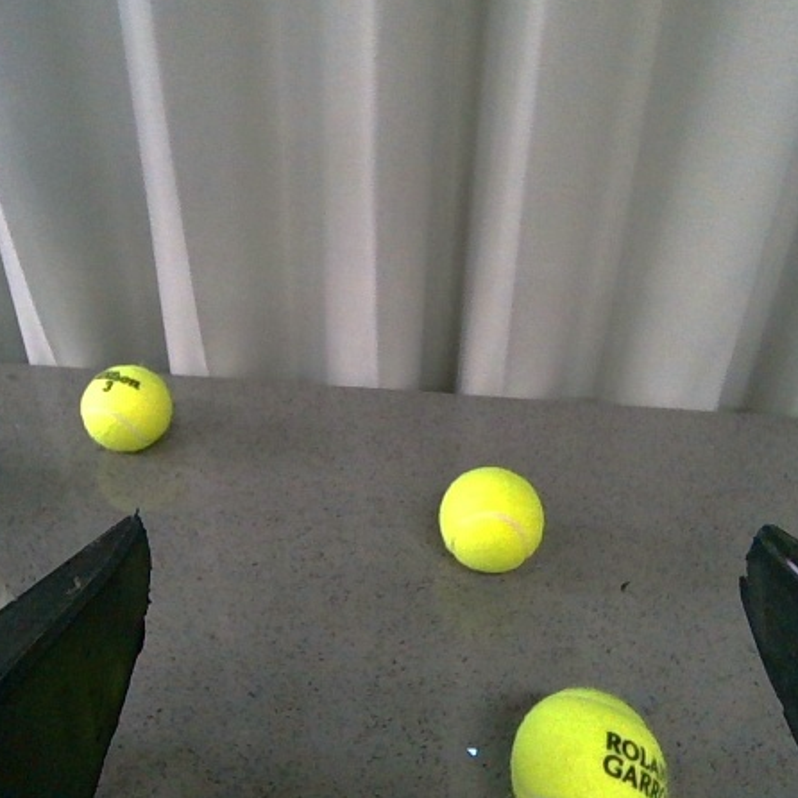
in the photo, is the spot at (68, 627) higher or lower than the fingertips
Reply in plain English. The spot at (68, 627) is lower in the photo.
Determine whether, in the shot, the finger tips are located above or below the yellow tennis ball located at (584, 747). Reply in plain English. The finger tips appear above the yellow tennis ball located at (584, 747) in the shot.
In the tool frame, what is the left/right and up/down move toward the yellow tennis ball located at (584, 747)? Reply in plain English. Roughly 7.9 cm to the right and 21.2 cm down.
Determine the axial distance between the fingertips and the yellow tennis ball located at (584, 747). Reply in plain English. Roughly 10.5 cm.
